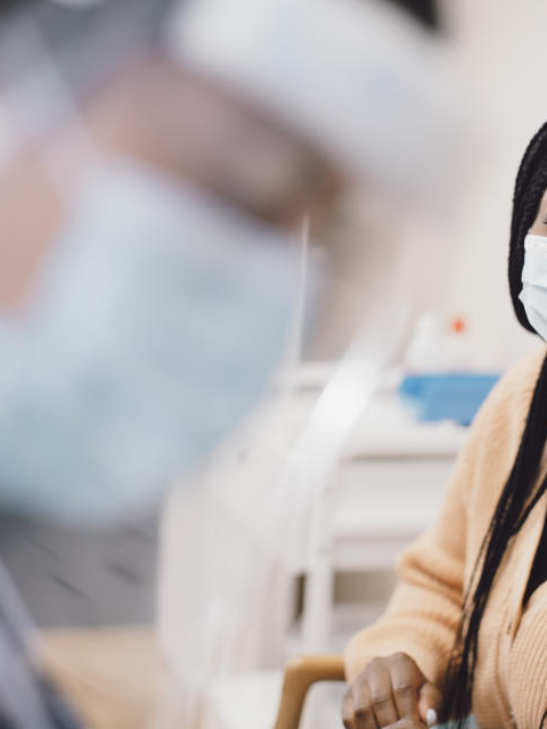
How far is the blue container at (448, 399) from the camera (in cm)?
140.8
